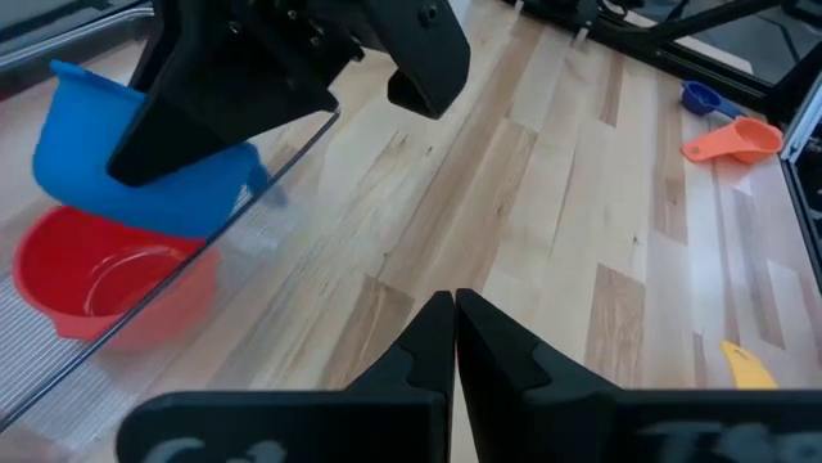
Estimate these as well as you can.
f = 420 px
Query: Someone says the red cup at (93, 263) is nearer to the camera than the blue cup at (181, 206). Are they right?
A) no
B) yes
Result: A
Query: If a depth image from this camera shows near things brighter, would the red cup at (93, 263) appear darker than the blue cup at (181, 206)?
A) yes
B) no
Result: A
